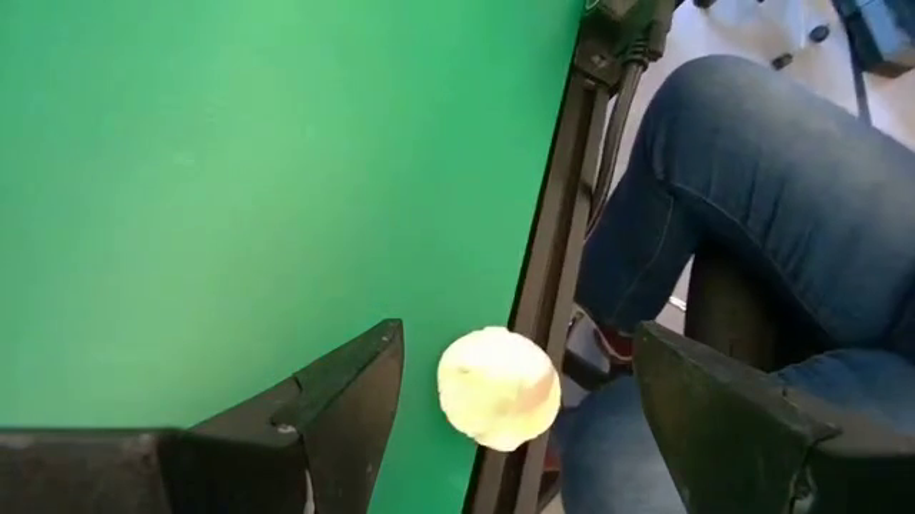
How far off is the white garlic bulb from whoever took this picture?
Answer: Around 0.120 meters.
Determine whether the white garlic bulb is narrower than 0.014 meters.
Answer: No.
